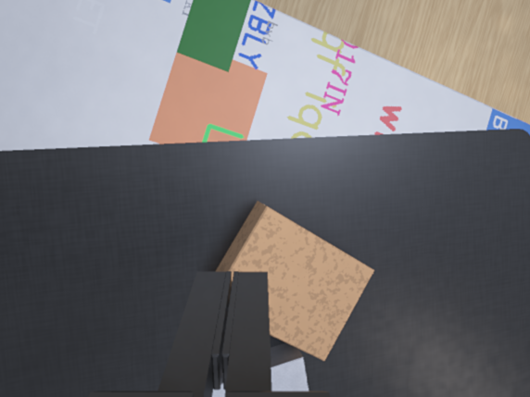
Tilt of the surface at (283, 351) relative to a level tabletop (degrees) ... 90
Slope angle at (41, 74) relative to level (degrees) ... 0
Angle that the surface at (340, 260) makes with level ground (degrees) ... 0
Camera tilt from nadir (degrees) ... 16
